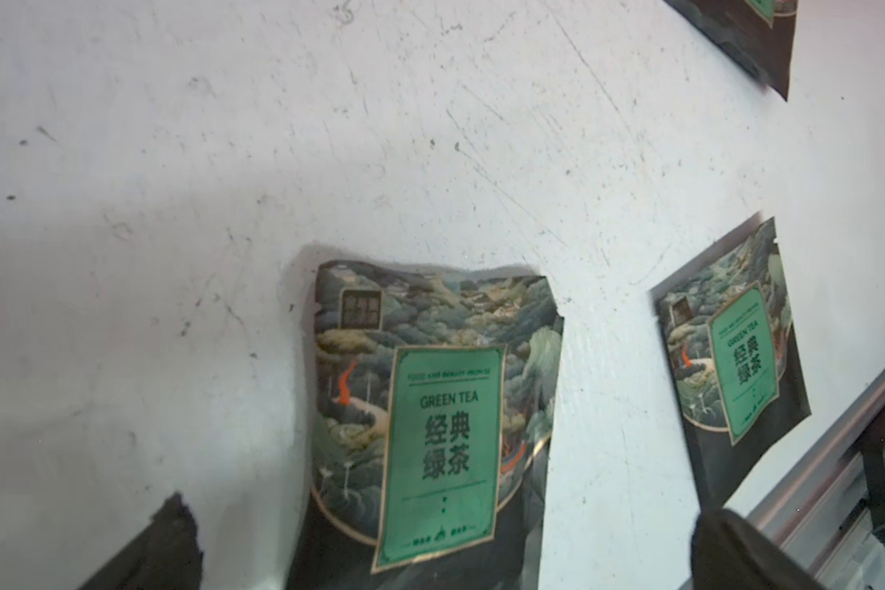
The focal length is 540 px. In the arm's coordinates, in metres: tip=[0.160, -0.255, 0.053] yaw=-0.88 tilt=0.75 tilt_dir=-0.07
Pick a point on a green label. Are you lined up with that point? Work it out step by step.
Green label: at (444, 405)
Spot straight below the gripper: (366, 477)
Error right in the image ≈ 0.023 m
Error up in the image ≈ 0.012 m
Image right, in the arm's axes = (cos(yaw), sin(yaw)) = (cos(-0.88), sin(-0.88)) = (0.637, -0.771)
Image up, in the arm's axes = (-sin(yaw), cos(yaw)) = (0.771, 0.637)
Move = error right * image right + error up * image up = 0.023 * (0.637, -0.771) + 0.012 * (0.771, 0.637) = (0.024, -0.010) m
New position = tip + move = (0.160, -0.255) + (0.024, -0.010) = (0.184, -0.265) m
Length of the move = sqrt(0.024^2 + (-0.010)^2) = 0.026 m
Lined up (within 0.02 m)? 0.026 >= 0.02, so no
